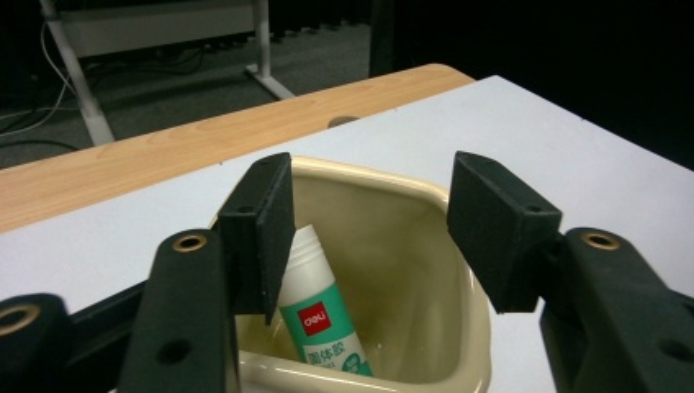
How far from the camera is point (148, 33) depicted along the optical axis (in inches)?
54.10

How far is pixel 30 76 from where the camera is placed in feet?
4.15

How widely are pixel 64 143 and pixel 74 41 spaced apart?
1.202 feet

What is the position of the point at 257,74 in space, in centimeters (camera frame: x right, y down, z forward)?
(-44.6, -61.3, 177.1)

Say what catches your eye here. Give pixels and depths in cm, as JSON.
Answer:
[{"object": "glue stick", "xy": [323, 320], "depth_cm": 13.4}]

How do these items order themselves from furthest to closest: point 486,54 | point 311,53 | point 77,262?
point 311,53, point 486,54, point 77,262

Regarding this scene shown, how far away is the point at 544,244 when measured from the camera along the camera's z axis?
0.248 feet

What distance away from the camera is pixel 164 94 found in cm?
162.0

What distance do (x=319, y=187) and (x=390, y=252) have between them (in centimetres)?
4.3

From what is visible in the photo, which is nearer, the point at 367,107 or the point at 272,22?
the point at 367,107

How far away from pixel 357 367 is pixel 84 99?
5.286 ft

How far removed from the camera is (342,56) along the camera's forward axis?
7.010 ft

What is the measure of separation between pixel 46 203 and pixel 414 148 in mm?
308

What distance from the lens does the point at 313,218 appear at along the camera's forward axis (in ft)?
0.49

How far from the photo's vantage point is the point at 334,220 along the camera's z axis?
0.487 feet

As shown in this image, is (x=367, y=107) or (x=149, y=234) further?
(x=367, y=107)

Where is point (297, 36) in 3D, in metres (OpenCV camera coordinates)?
(-0.325, -1.042, 2.302)

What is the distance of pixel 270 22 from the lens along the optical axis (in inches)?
83.41
